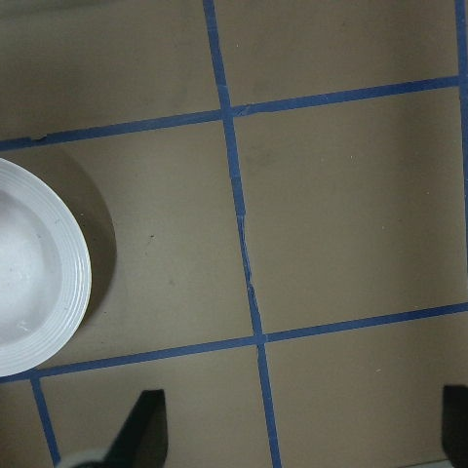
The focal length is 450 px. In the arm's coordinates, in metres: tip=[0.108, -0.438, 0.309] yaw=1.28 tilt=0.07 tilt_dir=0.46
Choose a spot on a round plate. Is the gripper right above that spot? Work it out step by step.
Round plate: at (21, 257)
Going straight down, the gripper lands at: (265, 247)
Offset right in the image ~ -0.245 m
Offset up in the image ~ -0.001 m
Image right, in the arm's axes = (cos(yaw), sin(yaw)) = (cos(1.28), sin(1.28)) = (0.287, 0.958)
Image up, in the arm's axes = (-sin(yaw), cos(yaw)) = (-0.958, 0.287)
Move = offset right * image right + offset up * image up = -0.245 * (0.287, 0.958) + (-0.001) * (-0.958, 0.287) = (-0.069, -0.235) m
New position = tip + move = (0.108, -0.438) + (-0.069, -0.235) = (0.039, -0.673) m
Distance to move = sqrt((-0.069)**2 + (-0.235)**2) = 0.245 m
Lined up (within 0.02 m)? 0.245 >= 0.02, so no
